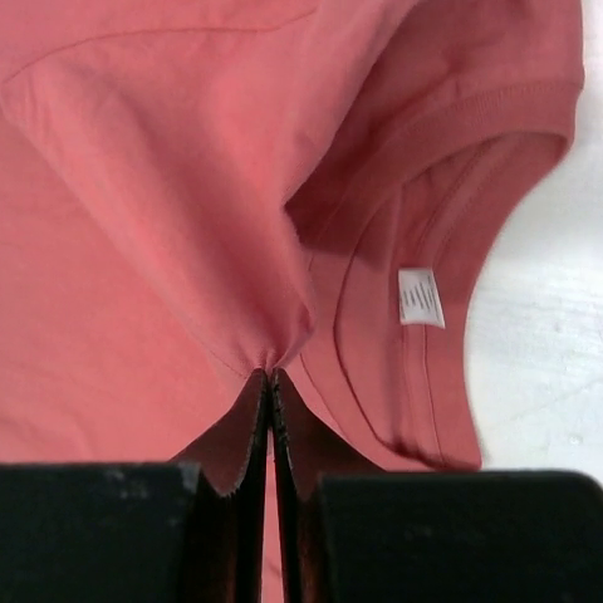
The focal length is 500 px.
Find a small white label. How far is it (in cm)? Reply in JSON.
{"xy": [420, 295], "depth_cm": 23.1}
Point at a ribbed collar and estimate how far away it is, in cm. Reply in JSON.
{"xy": [470, 127], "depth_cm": 19.6}
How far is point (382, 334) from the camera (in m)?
0.242
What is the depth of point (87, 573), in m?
0.030
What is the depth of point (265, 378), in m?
0.134
